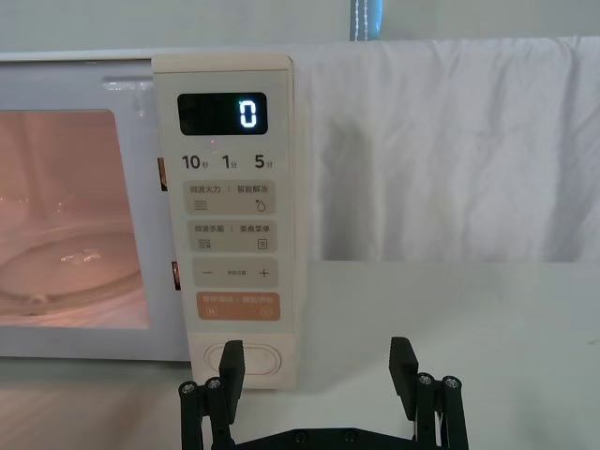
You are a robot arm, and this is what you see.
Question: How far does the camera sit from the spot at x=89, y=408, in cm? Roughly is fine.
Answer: 28 cm

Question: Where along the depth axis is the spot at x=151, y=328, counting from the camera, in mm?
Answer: 302 mm

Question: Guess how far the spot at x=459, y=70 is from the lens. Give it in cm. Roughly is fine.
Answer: 52 cm

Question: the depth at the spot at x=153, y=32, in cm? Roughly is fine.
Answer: 74 cm

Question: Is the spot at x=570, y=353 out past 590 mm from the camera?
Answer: No

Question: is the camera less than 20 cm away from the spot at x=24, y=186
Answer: No

